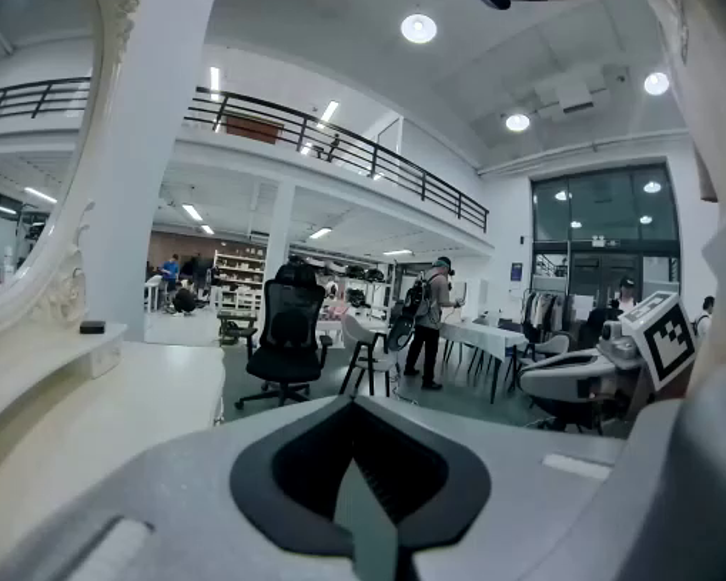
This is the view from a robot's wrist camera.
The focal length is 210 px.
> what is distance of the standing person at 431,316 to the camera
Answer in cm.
about 250 cm
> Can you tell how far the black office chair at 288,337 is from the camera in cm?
about 175 cm
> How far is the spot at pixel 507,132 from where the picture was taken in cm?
about 395 cm
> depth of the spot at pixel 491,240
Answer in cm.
about 544 cm
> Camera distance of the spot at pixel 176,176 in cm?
about 263 cm
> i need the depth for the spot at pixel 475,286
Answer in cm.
about 537 cm
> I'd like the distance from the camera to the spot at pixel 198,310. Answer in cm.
about 449 cm
